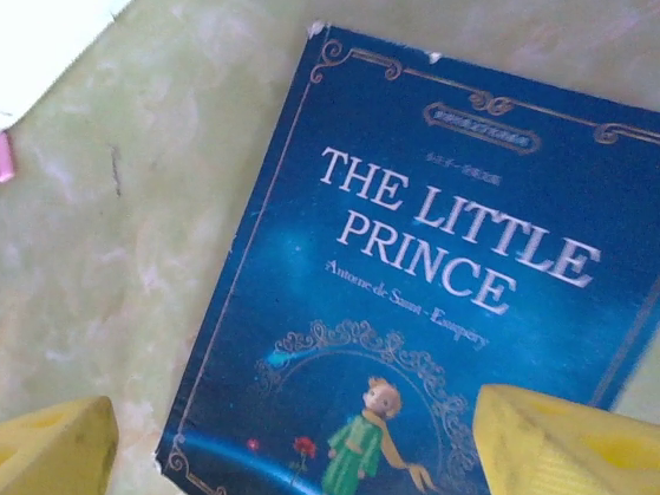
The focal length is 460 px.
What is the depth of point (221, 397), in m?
0.200
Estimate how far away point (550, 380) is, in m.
0.149
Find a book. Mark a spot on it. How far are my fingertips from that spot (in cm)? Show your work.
Where the fingertips would meet: at (294, 412), depth ≈ 9.3 cm
Book: at (449, 230), depth ≈ 16.2 cm
Forward = object depth - fingertip depth = 16.2 - 9.3 = 6.9 cm
Right of the fingertips ≈ 5.6 cm
Down from the fingertips ≈ -3.7 cm
Total distance = sqrt(forward^2 + right^2 + down^2) = sqrt(6.9^2 + 5.6^2 + (-3.7)^2) = 9.6 cm
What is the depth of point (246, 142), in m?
0.204
